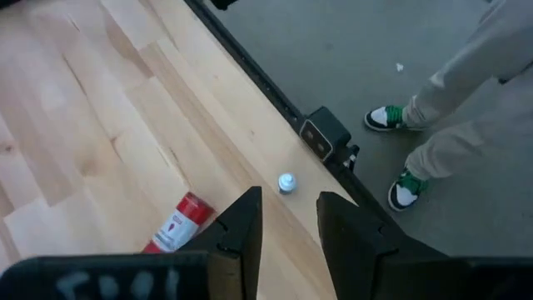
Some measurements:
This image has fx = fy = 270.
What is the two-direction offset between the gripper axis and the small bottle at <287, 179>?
right by 0.009 m, down by 0.067 m
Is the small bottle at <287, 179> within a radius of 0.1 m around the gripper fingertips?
no
